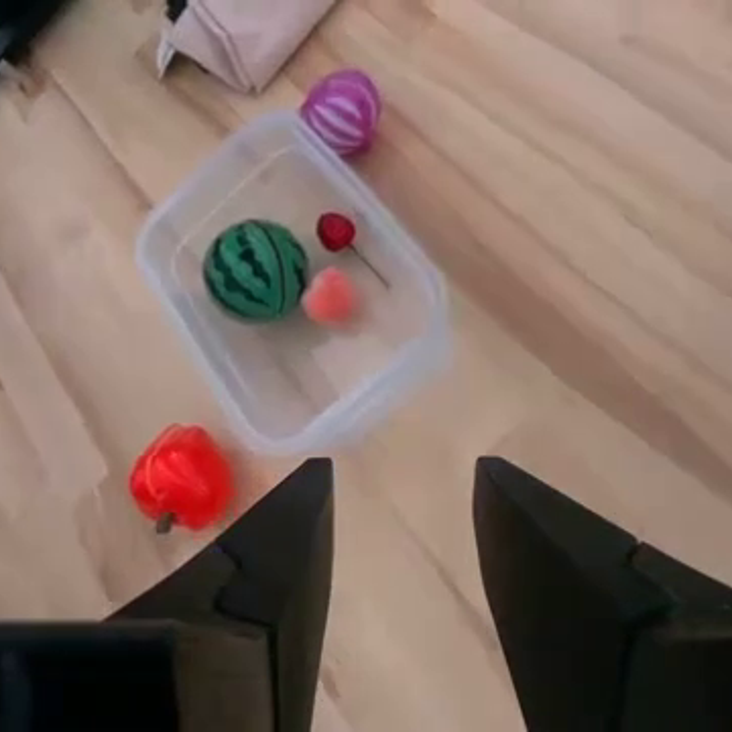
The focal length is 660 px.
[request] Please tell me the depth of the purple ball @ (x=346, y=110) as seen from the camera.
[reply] It's 39.8 cm away.
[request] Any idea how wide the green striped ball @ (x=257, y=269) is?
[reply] It's about 5.8 cm across.
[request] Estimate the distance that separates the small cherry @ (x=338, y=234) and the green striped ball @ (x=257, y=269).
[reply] About 6.2 cm, straight-line.
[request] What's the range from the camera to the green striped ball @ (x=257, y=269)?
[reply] It's 36.9 cm away.
